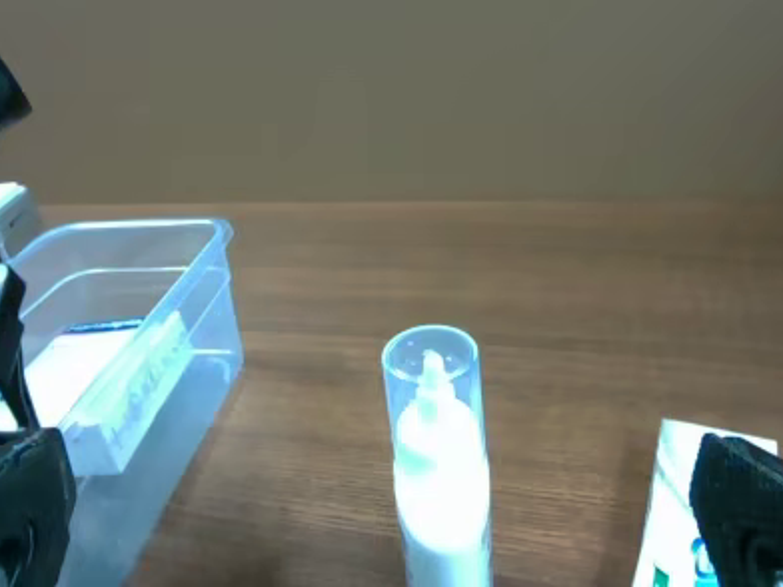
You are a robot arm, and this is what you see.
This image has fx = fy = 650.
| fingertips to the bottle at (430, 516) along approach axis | 69 mm. |
